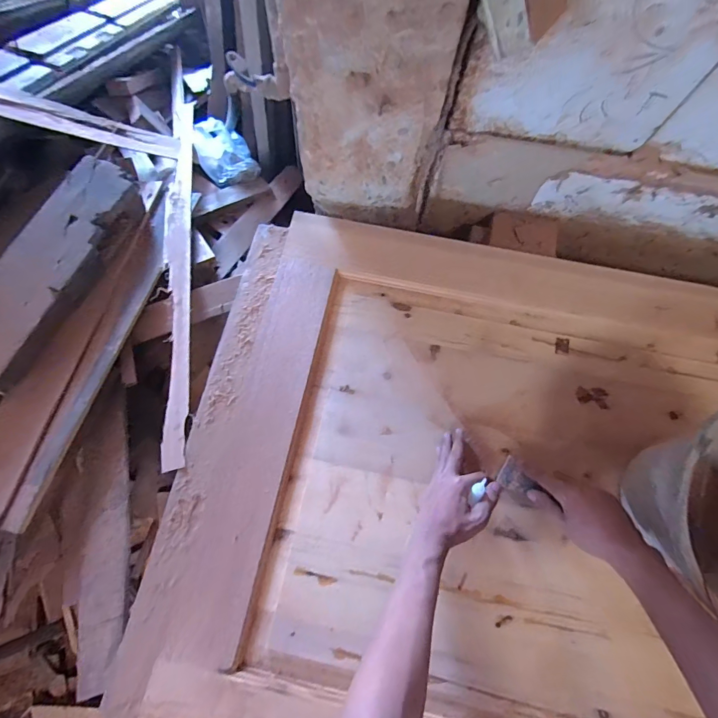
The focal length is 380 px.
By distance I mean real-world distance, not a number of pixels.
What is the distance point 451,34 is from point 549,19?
10.8cm

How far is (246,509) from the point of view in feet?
1.810

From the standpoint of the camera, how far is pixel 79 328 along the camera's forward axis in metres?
0.713

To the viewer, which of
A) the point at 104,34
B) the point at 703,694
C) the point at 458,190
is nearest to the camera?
the point at 703,694

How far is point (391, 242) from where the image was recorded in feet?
2.301

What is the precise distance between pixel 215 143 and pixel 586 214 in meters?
0.846

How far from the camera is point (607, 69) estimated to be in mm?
510

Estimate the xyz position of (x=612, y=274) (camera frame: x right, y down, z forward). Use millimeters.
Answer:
(446, -150, 663)

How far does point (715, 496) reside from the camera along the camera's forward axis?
54.0cm

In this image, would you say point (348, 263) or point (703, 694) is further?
point (348, 263)

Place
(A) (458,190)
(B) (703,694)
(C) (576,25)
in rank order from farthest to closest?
1. (A) (458,190)
2. (C) (576,25)
3. (B) (703,694)

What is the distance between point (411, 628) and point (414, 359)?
368 millimetres

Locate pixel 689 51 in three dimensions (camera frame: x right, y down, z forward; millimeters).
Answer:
(418, -389, 475)

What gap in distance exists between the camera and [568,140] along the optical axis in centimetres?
61.8

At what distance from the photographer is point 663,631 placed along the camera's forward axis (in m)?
0.381

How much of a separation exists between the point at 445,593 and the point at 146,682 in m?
0.426

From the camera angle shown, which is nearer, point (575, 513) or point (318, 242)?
point (575, 513)

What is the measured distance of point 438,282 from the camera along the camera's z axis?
694mm

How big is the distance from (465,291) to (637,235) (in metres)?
0.412

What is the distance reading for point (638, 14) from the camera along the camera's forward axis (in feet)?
1.480

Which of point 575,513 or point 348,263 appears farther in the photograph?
point 348,263

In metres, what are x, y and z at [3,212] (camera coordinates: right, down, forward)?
(-0.825, -0.341, 0.873)

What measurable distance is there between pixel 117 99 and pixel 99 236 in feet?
2.006
